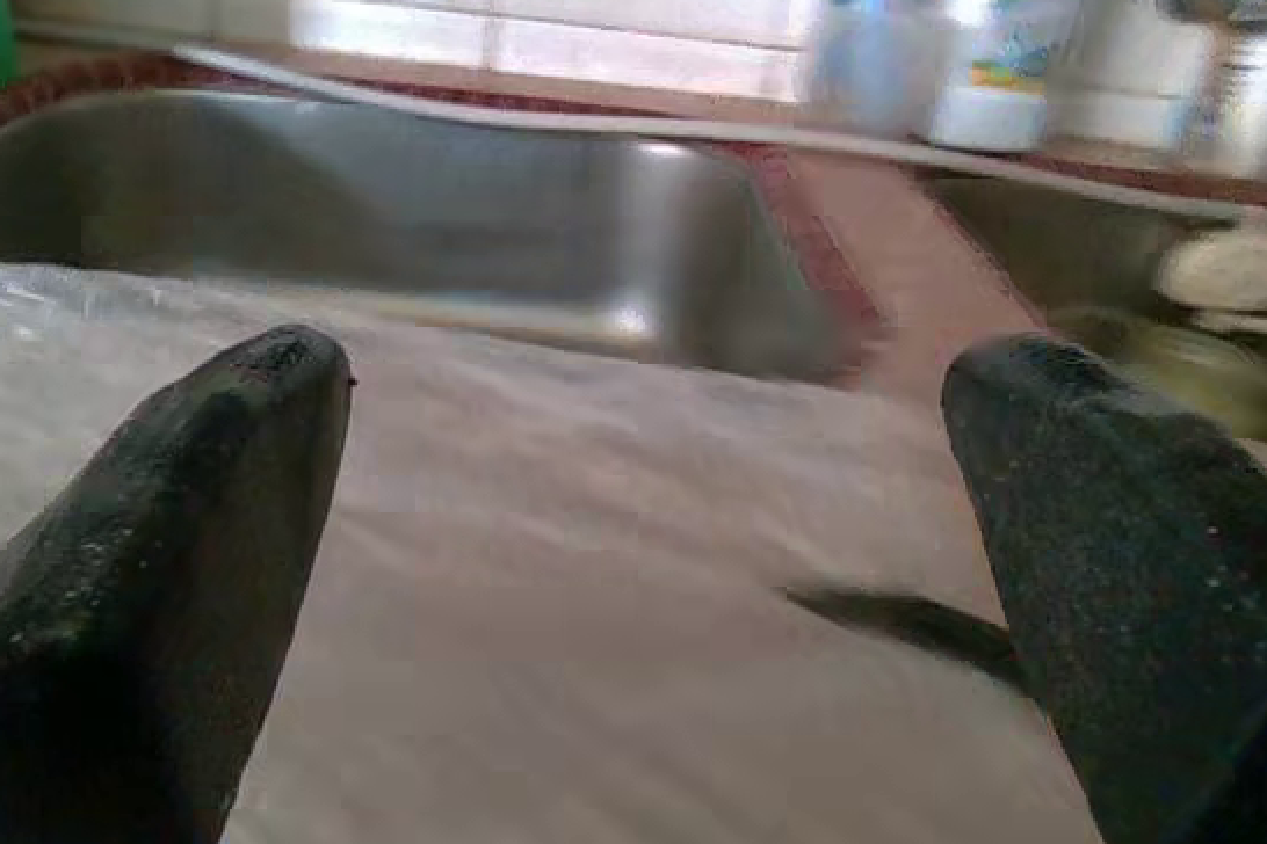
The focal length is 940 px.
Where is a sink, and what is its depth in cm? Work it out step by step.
Position in the image: (402, 223)
Edge pixels: (347, 295), (373, 107)
Apparent size = sqrt((373 - 347)^2 + (295 - 107)^2) = 190 px
Physical size: about 12.5 cm
Distance from the camera = focal length * physical size / apparent size = 940 * 12.5 / 190 = 61.8 cm
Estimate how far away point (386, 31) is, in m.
0.63
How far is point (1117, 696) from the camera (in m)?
0.07
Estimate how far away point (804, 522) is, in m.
0.20
